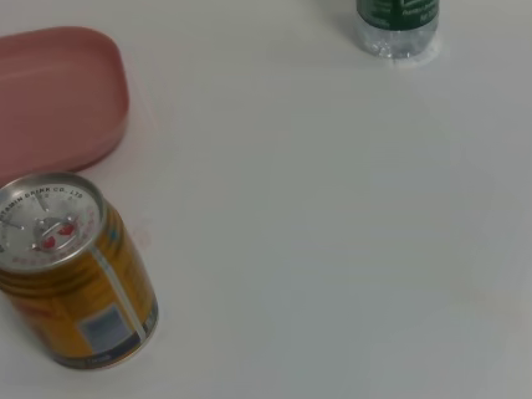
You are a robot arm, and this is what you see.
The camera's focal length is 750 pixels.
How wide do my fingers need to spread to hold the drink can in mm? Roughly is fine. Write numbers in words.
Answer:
Sixty-one millimetres
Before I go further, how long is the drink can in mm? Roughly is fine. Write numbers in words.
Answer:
One hundred three millimetres
